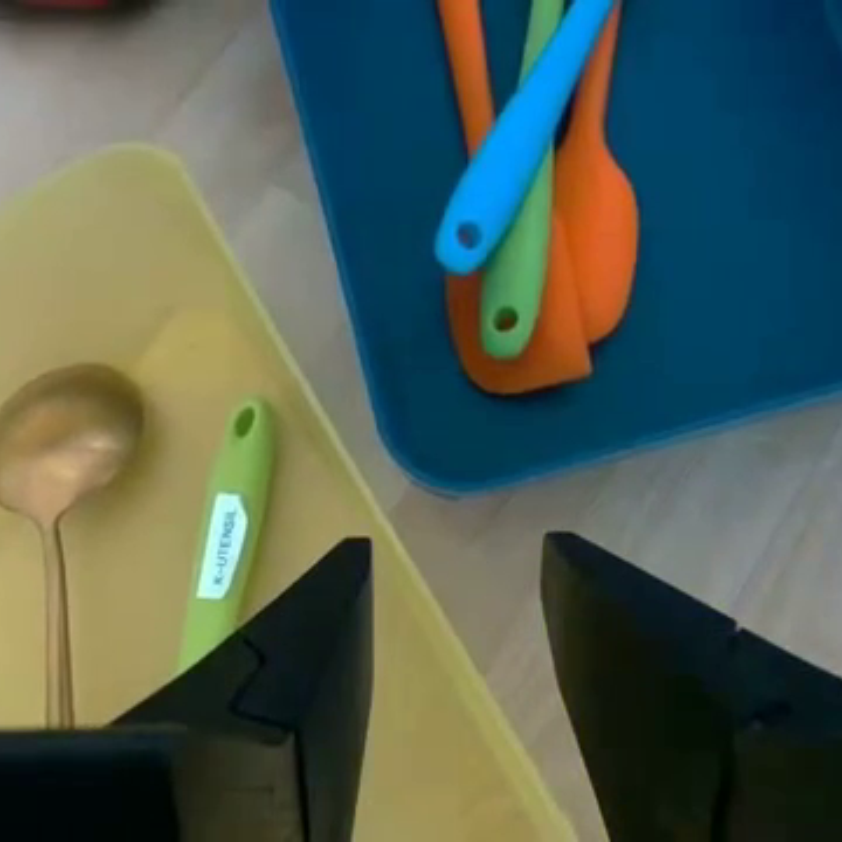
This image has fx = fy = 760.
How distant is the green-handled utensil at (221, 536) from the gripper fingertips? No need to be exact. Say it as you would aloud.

four inches

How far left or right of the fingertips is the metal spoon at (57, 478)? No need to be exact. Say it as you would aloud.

left by four inches

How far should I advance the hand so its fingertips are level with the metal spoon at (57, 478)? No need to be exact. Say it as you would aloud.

four inches

